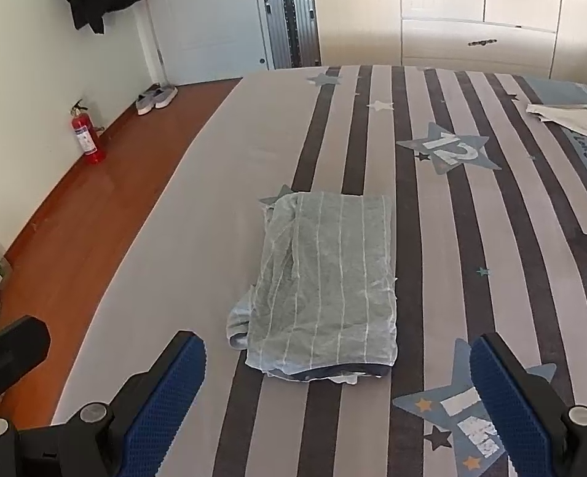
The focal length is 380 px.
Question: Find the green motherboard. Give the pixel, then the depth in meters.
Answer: I don't see any green motherboard in this image.

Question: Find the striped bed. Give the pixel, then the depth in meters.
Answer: <188, 248>, 0.66 m

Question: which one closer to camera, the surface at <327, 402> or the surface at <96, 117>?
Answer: When the surface at <327, 402> and the surface at <96, 117> are compared by distance to the camera, the closer is the surface at <327, 402>.

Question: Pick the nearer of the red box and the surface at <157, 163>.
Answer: This photo doesn't show any red box.

